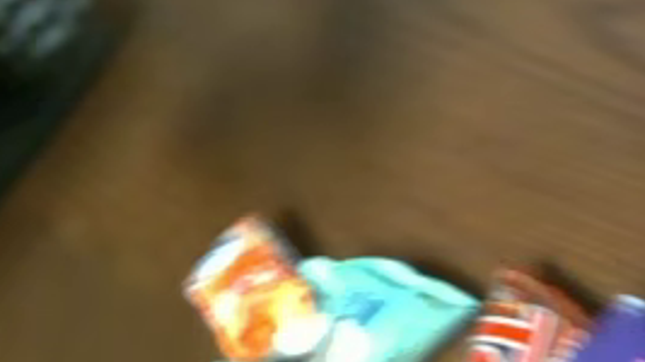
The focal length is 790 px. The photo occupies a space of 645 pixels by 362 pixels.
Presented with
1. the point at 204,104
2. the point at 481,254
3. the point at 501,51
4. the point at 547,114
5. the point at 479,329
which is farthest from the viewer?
the point at 204,104

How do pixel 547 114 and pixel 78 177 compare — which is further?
pixel 78 177

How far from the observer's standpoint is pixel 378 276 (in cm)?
36.6

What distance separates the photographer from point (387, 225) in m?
0.417

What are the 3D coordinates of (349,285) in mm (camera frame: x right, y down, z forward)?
(12, 49, 360)

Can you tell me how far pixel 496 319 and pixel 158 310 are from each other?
0.652 feet

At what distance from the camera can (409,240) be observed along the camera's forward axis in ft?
1.340

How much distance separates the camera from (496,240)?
0.392 meters

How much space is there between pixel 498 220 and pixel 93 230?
24.7cm

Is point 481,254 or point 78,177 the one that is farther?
point 78,177

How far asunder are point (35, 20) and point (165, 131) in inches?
4.02

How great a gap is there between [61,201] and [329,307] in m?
0.231

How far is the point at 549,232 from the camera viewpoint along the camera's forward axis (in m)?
0.384

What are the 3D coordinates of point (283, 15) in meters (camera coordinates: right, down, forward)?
(-0.025, -0.109, 0.527)

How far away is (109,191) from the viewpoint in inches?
19.55

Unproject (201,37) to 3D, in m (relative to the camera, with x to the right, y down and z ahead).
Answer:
(-0.082, -0.097, 0.542)

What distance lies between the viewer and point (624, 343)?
11.51 inches

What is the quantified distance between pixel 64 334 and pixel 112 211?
81mm

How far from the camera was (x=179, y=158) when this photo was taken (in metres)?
0.492

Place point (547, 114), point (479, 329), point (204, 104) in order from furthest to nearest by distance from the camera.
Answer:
point (204, 104) → point (547, 114) → point (479, 329)

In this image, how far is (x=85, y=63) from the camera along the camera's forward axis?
53.7 centimetres

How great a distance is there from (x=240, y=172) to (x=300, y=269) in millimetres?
109

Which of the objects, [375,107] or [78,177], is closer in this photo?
[375,107]
